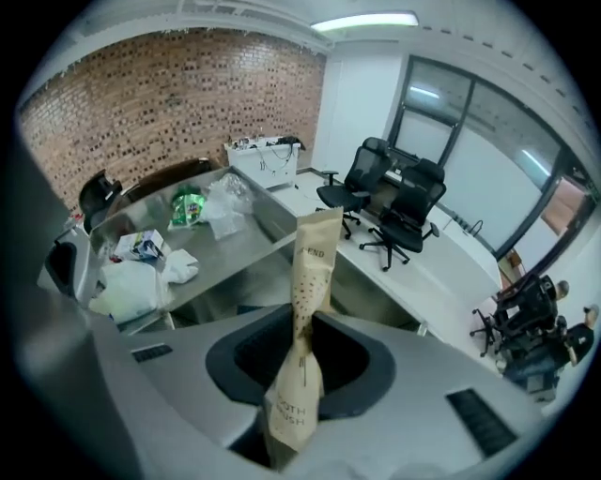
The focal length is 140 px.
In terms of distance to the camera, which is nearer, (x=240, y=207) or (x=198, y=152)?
(x=240, y=207)

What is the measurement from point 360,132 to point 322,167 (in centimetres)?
113.1

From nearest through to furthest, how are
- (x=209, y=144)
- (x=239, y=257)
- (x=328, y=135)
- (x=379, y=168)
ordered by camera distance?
(x=239, y=257) → (x=379, y=168) → (x=209, y=144) → (x=328, y=135)

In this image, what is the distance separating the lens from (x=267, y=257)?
0.601 ft

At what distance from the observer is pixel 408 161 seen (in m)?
1.830

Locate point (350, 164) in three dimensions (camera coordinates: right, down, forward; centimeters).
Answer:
(93.1, -139.3, 239.8)

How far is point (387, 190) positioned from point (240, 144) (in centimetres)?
202.1

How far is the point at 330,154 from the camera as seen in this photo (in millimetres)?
2624

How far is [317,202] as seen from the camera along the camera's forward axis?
226.2 centimetres

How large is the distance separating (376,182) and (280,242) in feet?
5.237

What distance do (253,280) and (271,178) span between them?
7.356ft

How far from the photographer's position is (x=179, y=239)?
0.267 metres

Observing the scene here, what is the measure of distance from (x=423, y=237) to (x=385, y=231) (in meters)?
0.509

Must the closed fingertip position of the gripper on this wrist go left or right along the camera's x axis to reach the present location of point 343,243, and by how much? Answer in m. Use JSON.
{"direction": "right", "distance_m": 0.513}

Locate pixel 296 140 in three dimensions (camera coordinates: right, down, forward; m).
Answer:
(-0.076, -1.558, 1.970)

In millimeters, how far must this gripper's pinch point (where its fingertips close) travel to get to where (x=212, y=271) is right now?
200

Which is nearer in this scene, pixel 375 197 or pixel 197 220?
pixel 197 220

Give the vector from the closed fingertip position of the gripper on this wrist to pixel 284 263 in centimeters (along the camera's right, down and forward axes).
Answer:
(-2.0, -1.2, 11.6)

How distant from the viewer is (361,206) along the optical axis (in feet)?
4.810

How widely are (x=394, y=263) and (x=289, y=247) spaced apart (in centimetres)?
174.3

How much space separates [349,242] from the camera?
1674 mm

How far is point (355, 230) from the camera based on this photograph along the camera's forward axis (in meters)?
1.832

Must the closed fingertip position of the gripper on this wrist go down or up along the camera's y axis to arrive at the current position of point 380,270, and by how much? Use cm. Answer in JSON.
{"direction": "down", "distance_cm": 30.1}

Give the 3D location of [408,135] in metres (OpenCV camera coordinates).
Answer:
(1.721, -1.665, 1.646)

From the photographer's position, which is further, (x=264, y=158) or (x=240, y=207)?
(x=264, y=158)

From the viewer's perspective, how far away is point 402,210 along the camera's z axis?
4.607 feet

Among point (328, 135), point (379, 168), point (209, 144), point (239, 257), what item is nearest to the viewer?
point (239, 257)
